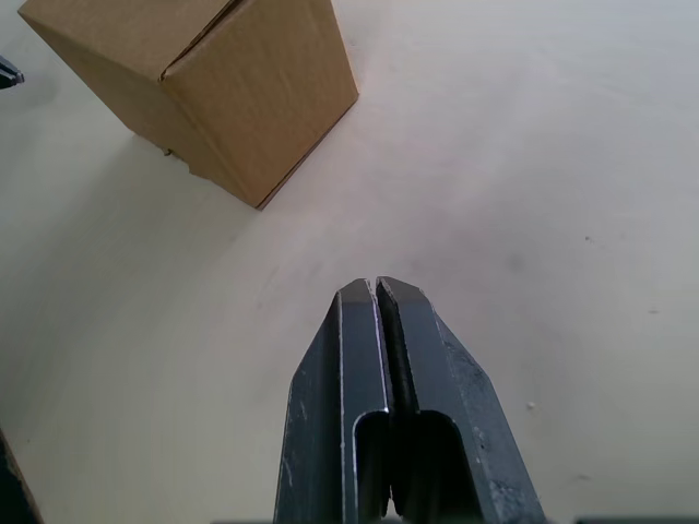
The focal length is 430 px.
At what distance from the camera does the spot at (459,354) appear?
70mm.

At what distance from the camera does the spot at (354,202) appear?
156mm.

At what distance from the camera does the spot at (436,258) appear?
136mm.

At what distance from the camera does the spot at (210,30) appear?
122mm.

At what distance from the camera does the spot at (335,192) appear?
161mm.

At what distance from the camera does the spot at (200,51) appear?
121mm.

